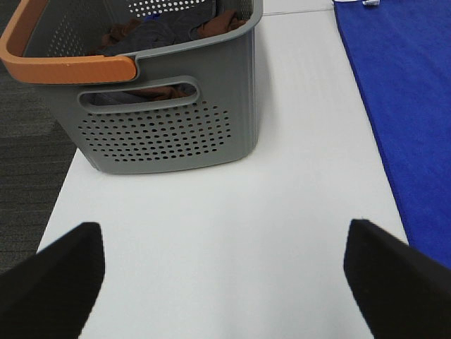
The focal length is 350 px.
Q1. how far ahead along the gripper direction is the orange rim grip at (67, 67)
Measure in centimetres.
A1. Approx. 22.5 centimetres.

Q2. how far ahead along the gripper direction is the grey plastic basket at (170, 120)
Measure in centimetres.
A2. Approx. 27.7 centimetres.

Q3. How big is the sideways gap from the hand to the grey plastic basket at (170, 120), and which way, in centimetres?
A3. 5.7 centimetres left.

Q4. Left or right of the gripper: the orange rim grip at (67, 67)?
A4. Left.

